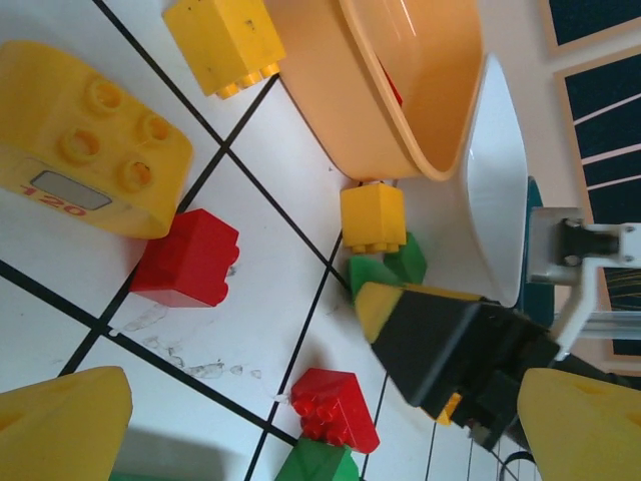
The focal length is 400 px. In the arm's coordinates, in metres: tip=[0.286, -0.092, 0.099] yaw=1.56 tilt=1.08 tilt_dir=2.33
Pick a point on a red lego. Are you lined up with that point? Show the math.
Red lego: at (183, 266)
Going straight down, the gripper lands at: (128, 362)
Error right in the picture ≈ 0.000 m
Error up in the picture ≈ 0.034 m
Picture right, in the arm's axes = (cos(yaw), sin(yaw)) = (cos(1.56), sin(1.56)) = (0.011, 1.000)
Picture up, in the arm's axes = (-sin(yaw), cos(yaw)) = (-1.000, 0.011)
Move = error right · picture right + error up · picture up = 0.000 · (0.011, 1.000) + 0.034 · (-1.000, 0.011) = (-0.034, 0.000) m
Goal = tip + move = (0.286, -0.092) + (-0.034, 0.000) = (0.252, -0.092) m
Length of the move = √((-0.034)² + 0.000²) = 0.034 m
Lined up (within 0.02 m)? 0.034 ≥ 0.02, so no
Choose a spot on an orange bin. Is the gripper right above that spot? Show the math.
Orange bin: at (342, 42)
Going straight down, the gripper lands at: (128, 362)
Error right in the picture ≈ 0.061 m
Error up in the picture ≈ 0.147 m
Picture right, in the arm's axes = (cos(yaw), sin(yaw)) = (cos(1.56), sin(1.56)) = (0.011, 1.000)
Picture up, in the arm's axes = (-sin(yaw), cos(yaw)) = (-1.000, 0.011)
Move = error right · picture right + error up · picture up = 0.061 · (0.011, 1.000) + 0.147 · (-1.000, 0.011) = (-0.146, 0.063) m
Goal = tip + move = (0.286, -0.092) + (-0.146, 0.063) = (0.140, -0.029) m
Length of the move = √((-0.146)² + 0.063²) = 0.159 m
Lined up (within 0.02 m)? 0.159 ≥ 0.02, so no
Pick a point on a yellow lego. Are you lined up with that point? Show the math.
Yellow lego: at (85, 150)
Going straight down, the gripper lands at: (128, 362)
Error right in the picture ≈ -0.038 m
Error up in the picture ≈ 0.061 m
Picture right, in the arm's axes = (cos(yaw), sin(yaw)) = (cos(1.56), sin(1.56)) = (0.011, 1.000)
Picture up, in the arm's axes = (-sin(yaw), cos(yaw)) = (-1.000, 0.011)
Move = error right · picture right + error up · picture up = -0.038 · (0.011, 1.000) + 0.061 · (-1.000, 0.011) = (-0.061, -0.037) m
Goal = tip + move = (0.286, -0.092) + (-0.061, -0.037) = (0.225, -0.129) m
Length of the move = √((-0.061)² + (-0.037)²) = 0.071 m
Lined up (within 0.02 m)? 0.071 ≥ 0.02, so no
